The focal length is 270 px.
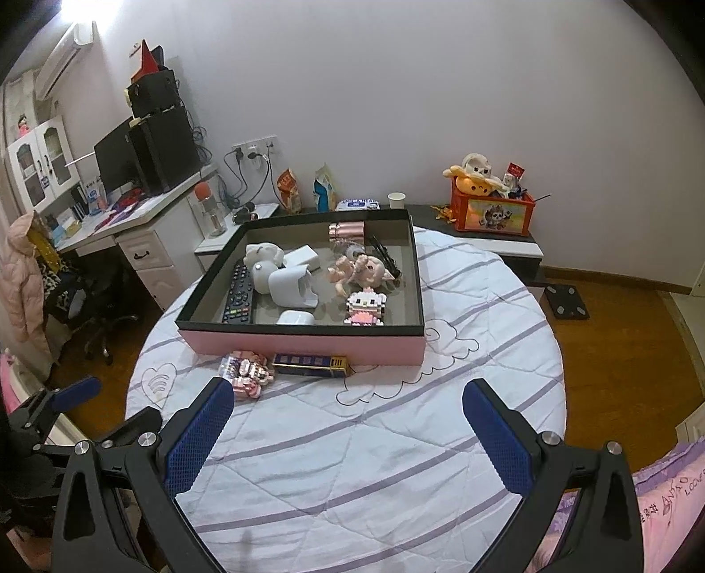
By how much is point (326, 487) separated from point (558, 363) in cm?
27.8

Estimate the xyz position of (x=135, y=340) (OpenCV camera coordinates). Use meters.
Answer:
(-1.394, 0.321, 1.335)

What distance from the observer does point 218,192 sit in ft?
4.121

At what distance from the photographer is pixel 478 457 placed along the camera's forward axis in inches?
7.30

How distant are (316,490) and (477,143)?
1270 millimetres

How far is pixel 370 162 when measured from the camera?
113.9cm

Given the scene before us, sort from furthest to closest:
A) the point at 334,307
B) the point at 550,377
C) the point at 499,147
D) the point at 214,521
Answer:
1. the point at 499,147
2. the point at 334,307
3. the point at 550,377
4. the point at 214,521

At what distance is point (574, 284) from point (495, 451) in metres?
1.759

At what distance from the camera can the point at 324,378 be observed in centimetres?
27.1

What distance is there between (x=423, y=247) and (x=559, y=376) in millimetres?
277

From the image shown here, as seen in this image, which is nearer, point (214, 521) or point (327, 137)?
point (214, 521)

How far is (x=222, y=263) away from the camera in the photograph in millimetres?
384

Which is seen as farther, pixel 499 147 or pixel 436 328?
pixel 499 147

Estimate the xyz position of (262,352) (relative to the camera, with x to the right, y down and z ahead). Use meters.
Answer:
(-0.098, 0.071, 0.283)

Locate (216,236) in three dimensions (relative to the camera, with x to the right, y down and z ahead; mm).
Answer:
(-633, -243, 1157)

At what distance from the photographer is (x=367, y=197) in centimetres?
125.6

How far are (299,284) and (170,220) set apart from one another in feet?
3.177

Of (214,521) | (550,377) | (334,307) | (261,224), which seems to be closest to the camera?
(214,521)

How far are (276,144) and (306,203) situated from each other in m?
0.335

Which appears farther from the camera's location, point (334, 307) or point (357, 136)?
point (357, 136)

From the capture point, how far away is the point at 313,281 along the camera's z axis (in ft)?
1.256

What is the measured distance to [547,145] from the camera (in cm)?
89.3

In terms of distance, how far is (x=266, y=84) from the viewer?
0.926 m
